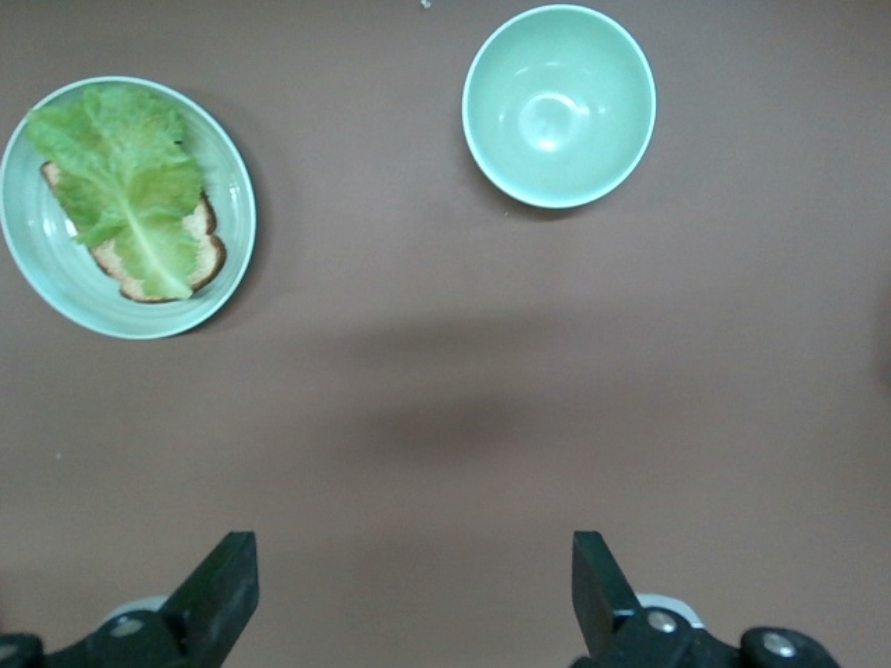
Looking at the wrist feed, should the fingers be moved up or down to point at the green bowl near 557,106?
A. up
B. down
-> A.
Is the green plate near 41,285 still farther away than 0.5 m along the line the tool tip is pointing?
A. Yes
B. No
-> B.
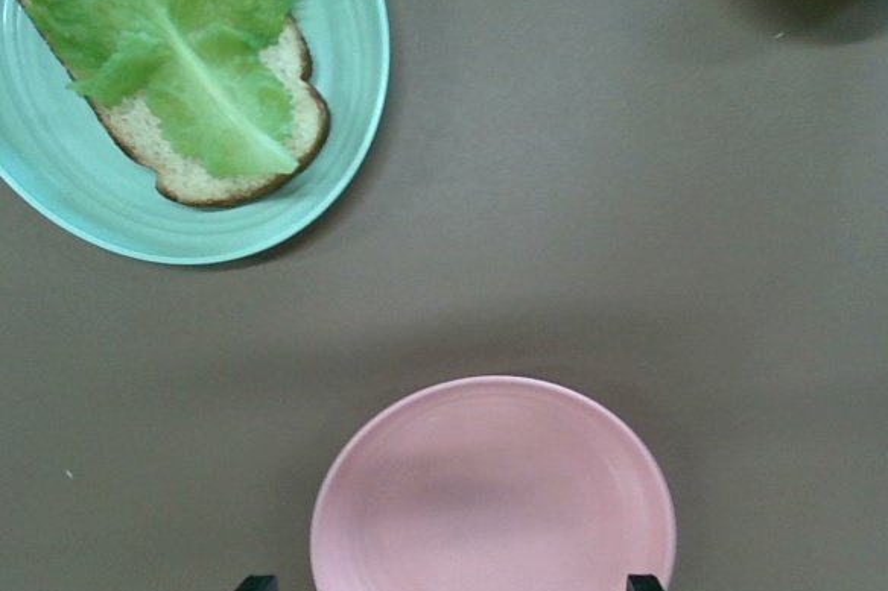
Is the pink plate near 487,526 still farther away than 0.082 m along the line the tool tip is pointing?
A. Yes
B. No
-> A.
